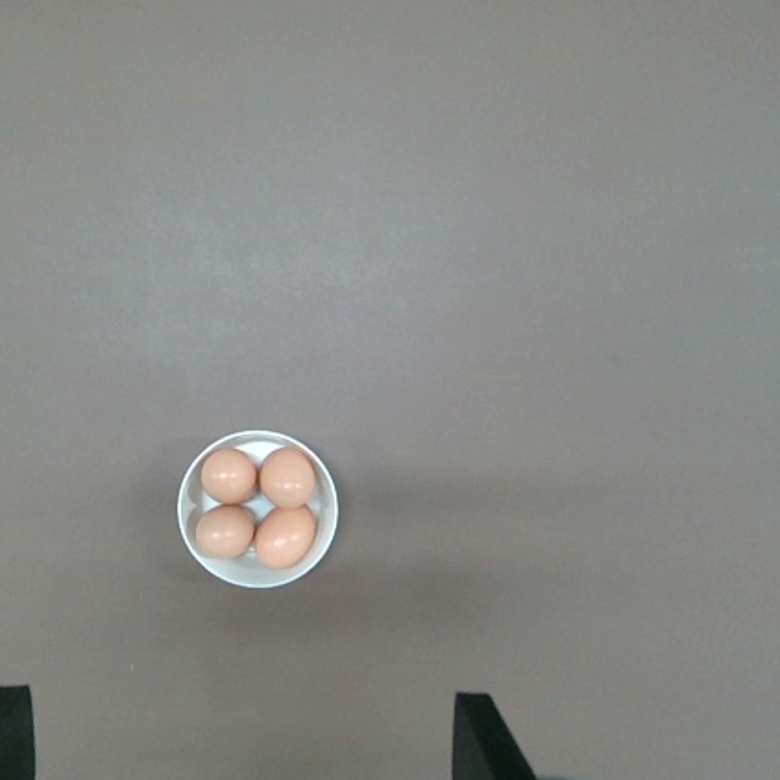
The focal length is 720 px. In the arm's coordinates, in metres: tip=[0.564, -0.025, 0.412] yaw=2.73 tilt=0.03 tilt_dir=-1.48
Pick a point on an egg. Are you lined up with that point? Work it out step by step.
Egg: pixel (285, 535)
Where the gripper would land: (285, 484)
Offset right in the image ≈ -0.001 m
Offset up in the image ≈ -0.038 m
Image right, in the arm's axes = (cos(yaw), sin(yaw)) = (cos(2.73), sin(2.73)) = (-0.916, 0.400)
Image up, in the arm's axes = (-sin(yaw), cos(yaw)) = (-0.400, -0.916)
Move = offset right × image right + offset up × image up = -0.001 × (-0.916, 0.400) + (-0.038) × (-0.400, -0.916) = (0.016, 0.034) m
Target = tip + move = (0.564, -0.025) + (0.016, 0.034) = (0.580, 0.009) m
Length of the move = √(0.016² + 0.034²) = 0.038 m
Lined up (within 0.02 m)? 0.038 ≥ 0.02, so no
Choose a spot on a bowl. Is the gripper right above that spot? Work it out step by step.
Bowl: pixel (244, 572)
Where the gripper would land: (285, 484)
Offset right in the image ≈ -0.032 m
Offset up in the image ≈ -0.069 m
Image right, in the arm's axes = (cos(yaw), sin(yaw)) = (cos(2.73), sin(2.73)) = (-0.916, 0.400)
Image up, in the arm's axes = (-sin(yaw), cos(yaw)) = (-0.400, -0.916)
Move = offset right × image right + offset up × image up = -0.032 × (-0.916, 0.400) + (-0.069) × (-0.400, -0.916) = (0.057, 0.050) m
Target = tip + move = (0.564, -0.025) + (0.057, 0.050) = (0.621, 0.025) m
Length of the move = √(0.057² + 0.050²) = 0.076 m
Lined up (within 0.02 m)? 0.076 ≥ 0.02, so no
